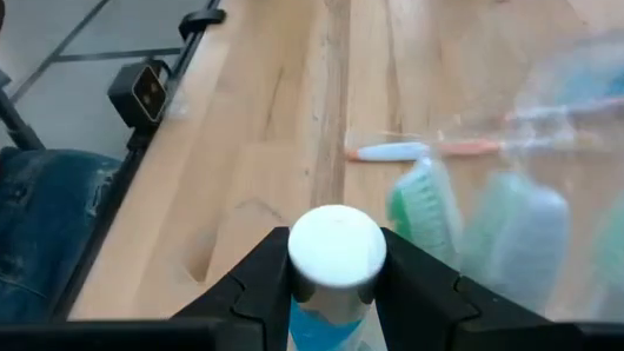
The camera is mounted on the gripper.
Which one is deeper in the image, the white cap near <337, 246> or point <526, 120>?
point <526, 120>

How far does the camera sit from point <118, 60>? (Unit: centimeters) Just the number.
202.2

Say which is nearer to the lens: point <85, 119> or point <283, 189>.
point <283, 189>

